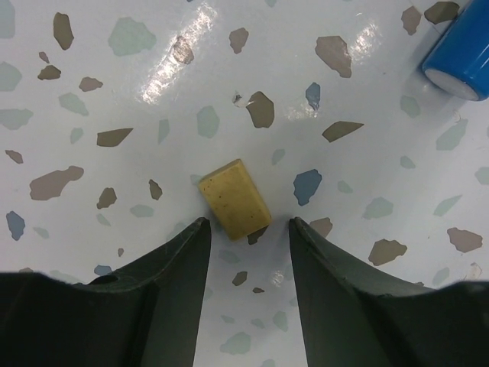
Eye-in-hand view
Prompt: The gripper tips — how far from the tan block eraser?
Options: 14 millimetres | 25 millimetres | 8 millimetres | 4 millimetres
Response: 25 millimetres

